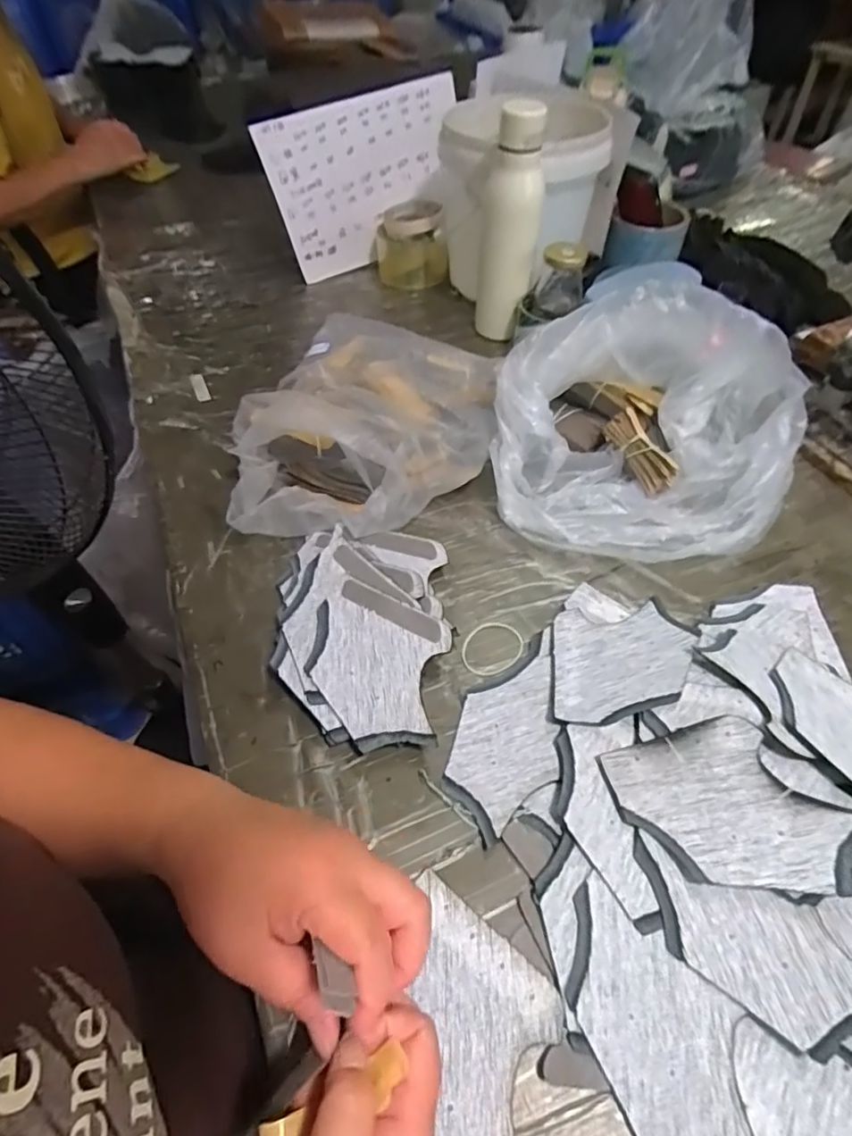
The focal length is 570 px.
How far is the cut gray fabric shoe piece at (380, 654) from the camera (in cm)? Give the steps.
Opposite edges: (365, 584), (365, 752)
True size: about 12.7 cm
Size in pixels = 752 - 584 = 168 px
Distance from the camera = focal length * true size / size in pixels = 570 * 12.7 / 168 = 43.1 cm
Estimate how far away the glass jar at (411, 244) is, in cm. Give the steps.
Opposite edges: (414, 199), (413, 291)
True size: about 13.7 cm
Size in pixels = sqrt((414 - 413)^2 + (291 - 199)^2) = 92 px
Distance from the camera = focal length * true size / size in pixels = 570 * 13.7 / 92 = 84.9 cm
